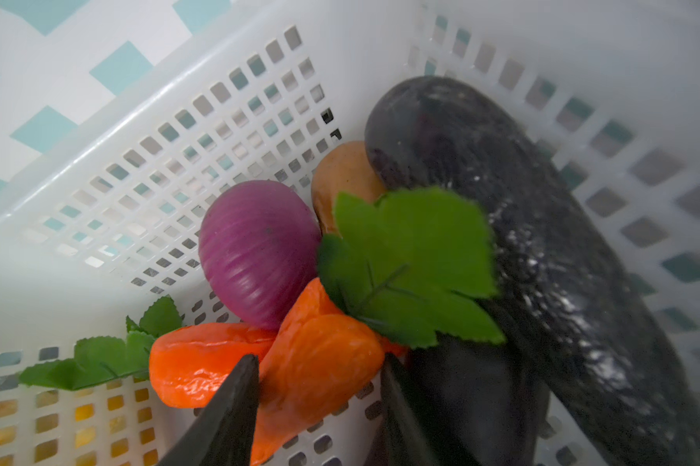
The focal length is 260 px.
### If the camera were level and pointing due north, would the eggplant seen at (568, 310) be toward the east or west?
East

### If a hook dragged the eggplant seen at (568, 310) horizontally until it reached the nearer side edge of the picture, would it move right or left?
Right

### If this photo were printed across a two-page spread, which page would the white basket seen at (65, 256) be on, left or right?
Left

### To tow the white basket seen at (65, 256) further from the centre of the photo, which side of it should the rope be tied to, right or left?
Left

